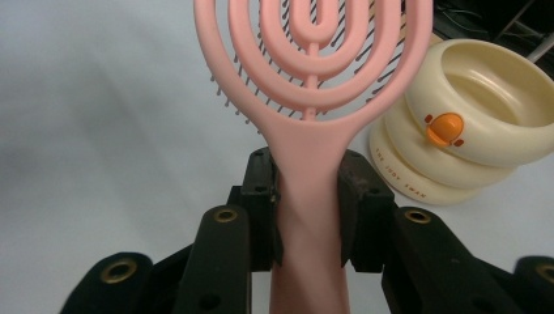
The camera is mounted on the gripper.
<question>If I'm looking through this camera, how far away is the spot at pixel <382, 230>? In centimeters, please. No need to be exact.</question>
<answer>Its depth is about 7 cm.</answer>
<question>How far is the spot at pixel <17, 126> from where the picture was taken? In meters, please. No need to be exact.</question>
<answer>0.23 m.</answer>
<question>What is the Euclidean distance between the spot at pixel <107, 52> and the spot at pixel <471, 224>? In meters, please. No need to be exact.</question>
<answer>I get 0.38 m.</answer>
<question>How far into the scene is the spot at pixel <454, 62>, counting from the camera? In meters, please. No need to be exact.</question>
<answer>It's roughly 0.21 m from the lens.</answer>
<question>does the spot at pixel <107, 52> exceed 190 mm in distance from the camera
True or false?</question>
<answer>True</answer>
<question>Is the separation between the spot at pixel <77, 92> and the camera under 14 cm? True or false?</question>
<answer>False</answer>
